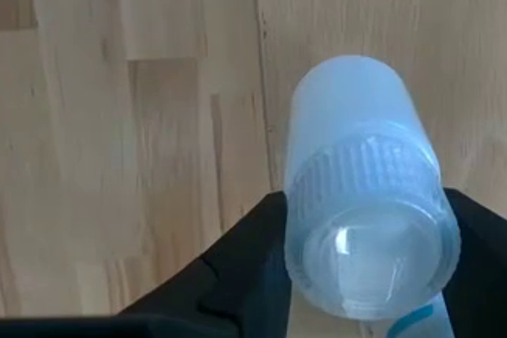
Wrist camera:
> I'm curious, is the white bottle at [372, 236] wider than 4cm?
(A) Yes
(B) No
(B) No
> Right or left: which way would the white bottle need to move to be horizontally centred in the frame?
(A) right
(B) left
(B) left
